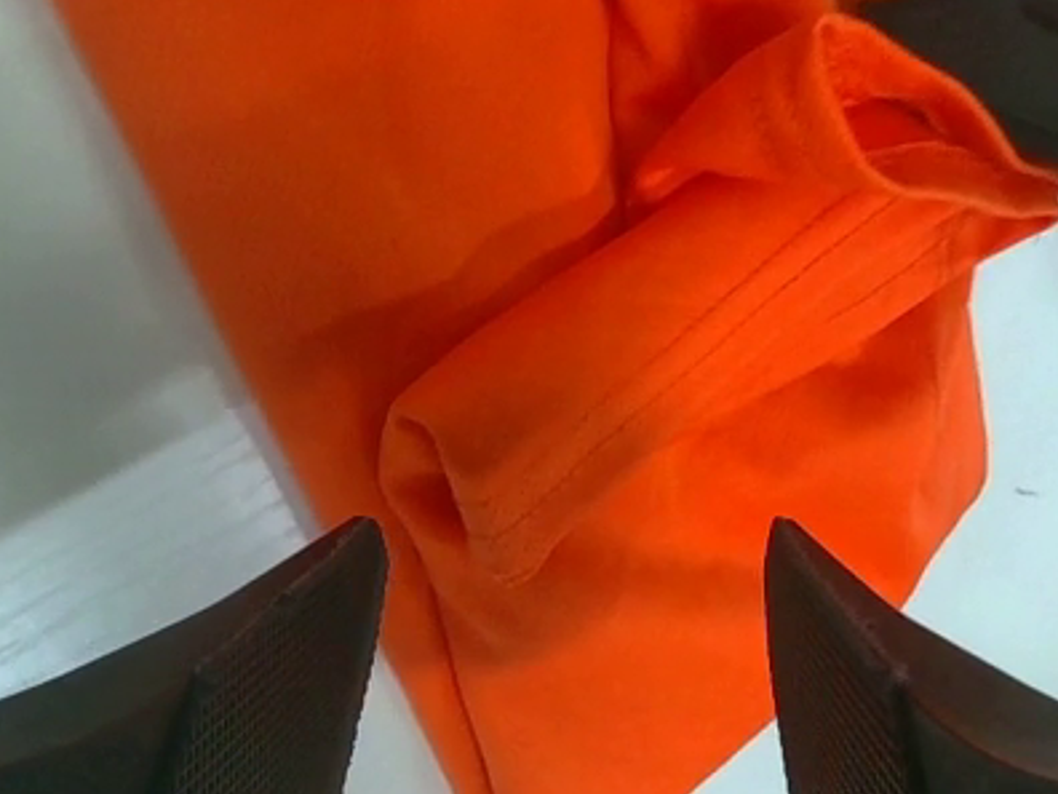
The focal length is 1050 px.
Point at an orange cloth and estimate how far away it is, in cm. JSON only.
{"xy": [583, 236], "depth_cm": 19.0}
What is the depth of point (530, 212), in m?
0.182
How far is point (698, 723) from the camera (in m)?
0.232
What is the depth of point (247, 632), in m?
0.098
